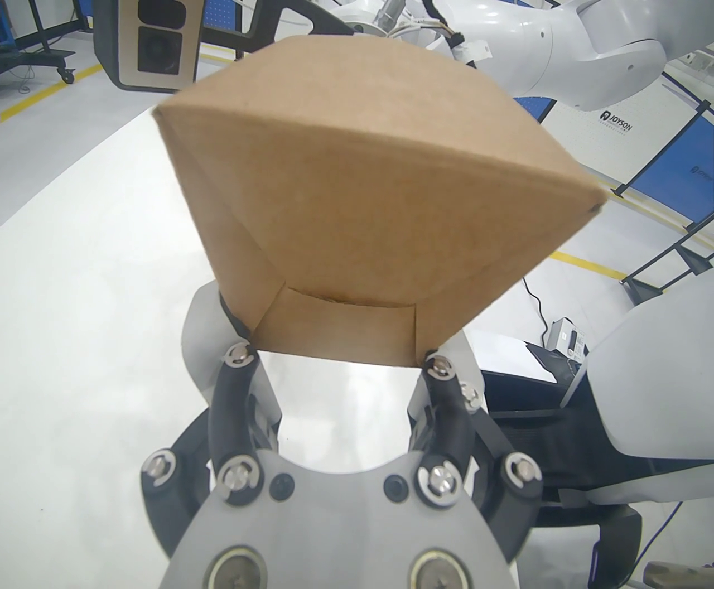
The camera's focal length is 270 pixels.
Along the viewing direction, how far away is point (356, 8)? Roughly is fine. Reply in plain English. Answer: Relative to the camera, point (356, 8) sits at a depth of 15 centimeters.
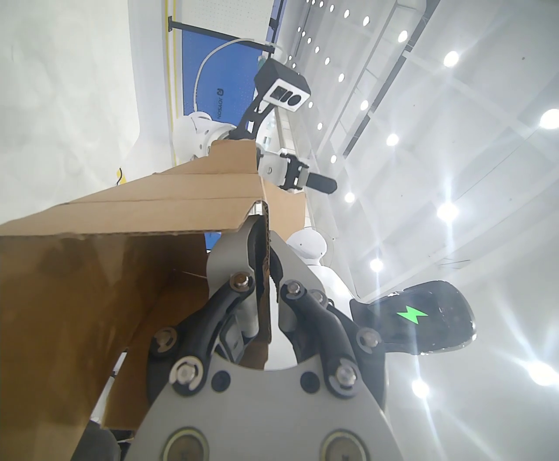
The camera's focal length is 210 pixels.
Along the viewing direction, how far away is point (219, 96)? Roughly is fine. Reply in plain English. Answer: Relative to the camera, point (219, 96) sits at a depth of 272 centimeters.
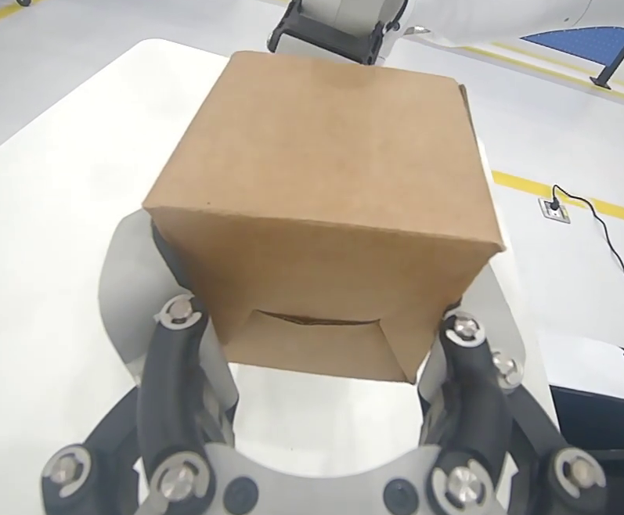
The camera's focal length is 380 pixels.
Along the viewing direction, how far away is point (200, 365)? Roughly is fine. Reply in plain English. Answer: Relative to the camera, point (200, 365) sits at a depth of 8 centimeters.
